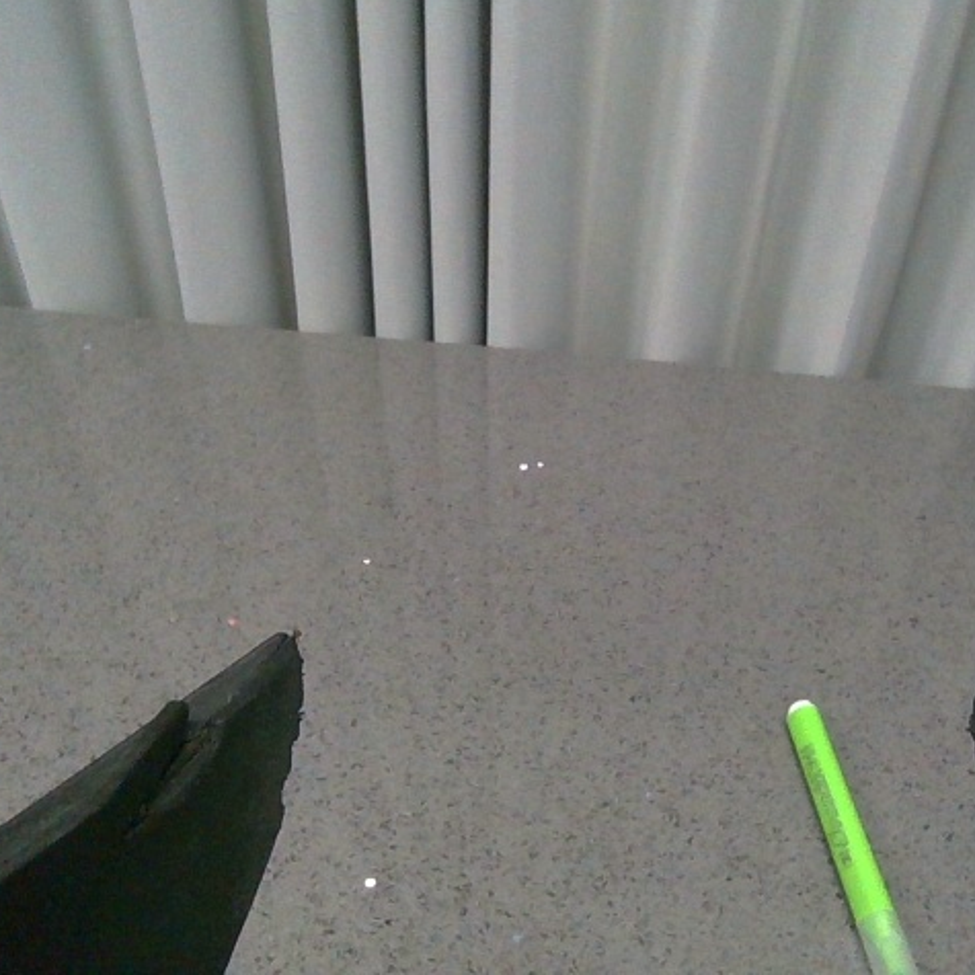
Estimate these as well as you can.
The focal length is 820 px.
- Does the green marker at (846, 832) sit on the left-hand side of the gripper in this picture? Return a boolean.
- False
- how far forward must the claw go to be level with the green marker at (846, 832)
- Roughly 132 millimeters
